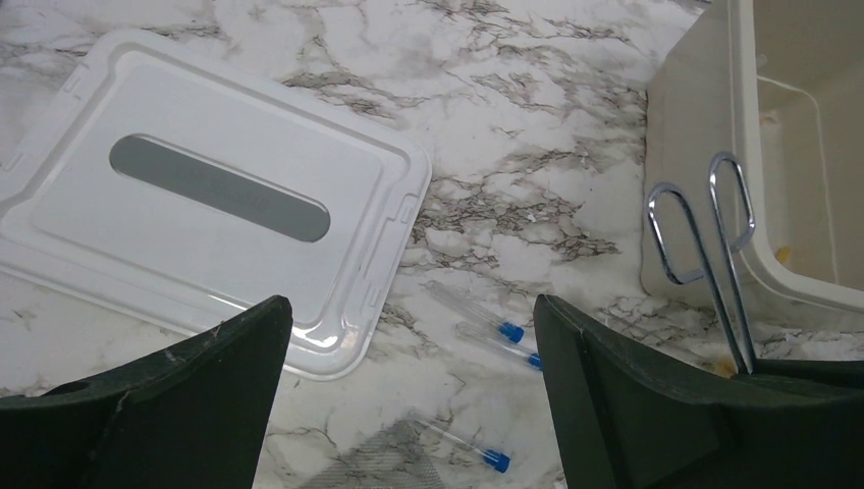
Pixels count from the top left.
Estimate depth: the beige rectangular plastic tub @ x=733, y=111. Answer in cm. Leave out the unit.
30.3

Depth of the white lid @ x=205, y=194 from the viewer, in cm? Leave out the unit.
33.4

Would the gripper have to move left or right to meet the beige rectangular plastic tub @ x=733, y=111?
right

